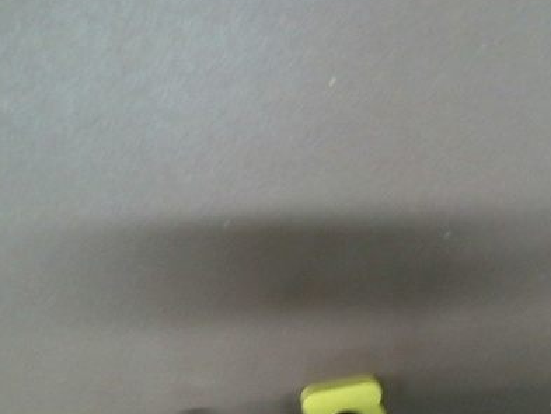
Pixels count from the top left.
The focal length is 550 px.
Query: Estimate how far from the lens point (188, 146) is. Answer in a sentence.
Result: Point (188, 146) sits 16.0 centimeters from the camera.
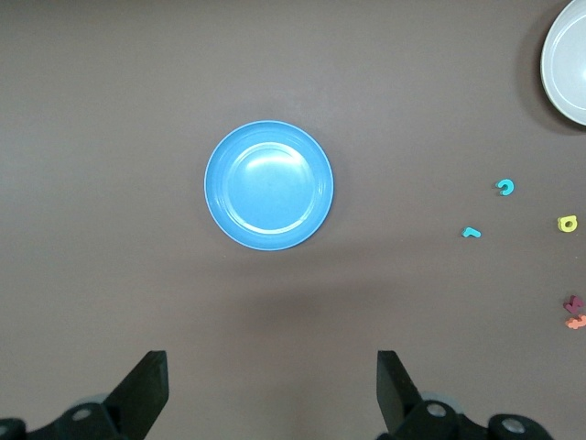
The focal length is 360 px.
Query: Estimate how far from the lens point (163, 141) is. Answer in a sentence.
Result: Point (163, 141) sits 56.0 centimeters from the camera.
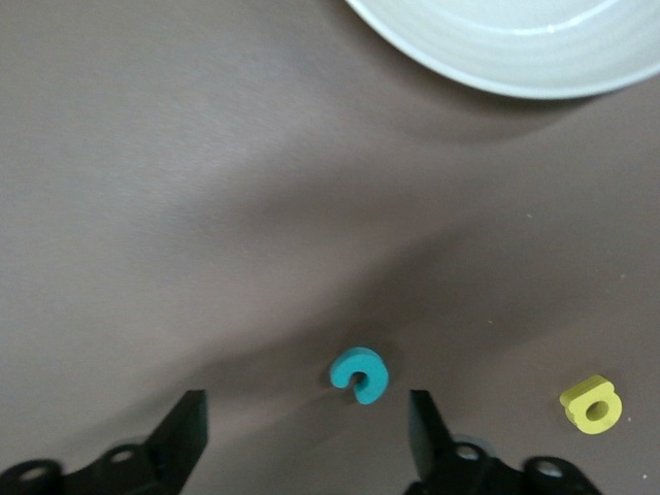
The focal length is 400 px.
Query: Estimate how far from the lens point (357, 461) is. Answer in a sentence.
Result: Point (357, 461) sits 19.4 centimeters from the camera.
